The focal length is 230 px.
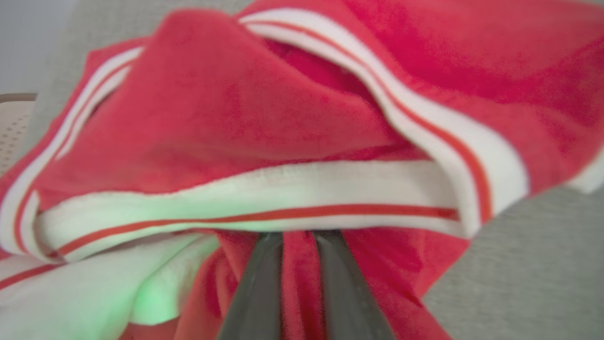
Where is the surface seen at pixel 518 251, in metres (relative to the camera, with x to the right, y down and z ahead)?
(0.131, 0.050, 0.140)

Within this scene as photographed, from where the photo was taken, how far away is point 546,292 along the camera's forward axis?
0.441 feet

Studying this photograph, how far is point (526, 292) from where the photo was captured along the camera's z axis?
13.4cm

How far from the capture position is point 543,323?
130mm

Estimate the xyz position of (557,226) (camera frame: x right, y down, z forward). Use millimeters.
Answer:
(163, 37, 144)

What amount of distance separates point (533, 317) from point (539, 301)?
0.010m

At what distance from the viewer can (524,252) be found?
140 mm

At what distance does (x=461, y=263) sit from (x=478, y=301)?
22 mm

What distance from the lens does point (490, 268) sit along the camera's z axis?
0.137 metres

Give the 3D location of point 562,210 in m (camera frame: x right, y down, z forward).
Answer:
(0.170, 0.026, 0.147)

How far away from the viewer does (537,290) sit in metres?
0.135

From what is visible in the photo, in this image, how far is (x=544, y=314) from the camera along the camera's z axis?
0.431 feet

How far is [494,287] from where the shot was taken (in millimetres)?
134

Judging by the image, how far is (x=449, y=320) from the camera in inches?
5.12
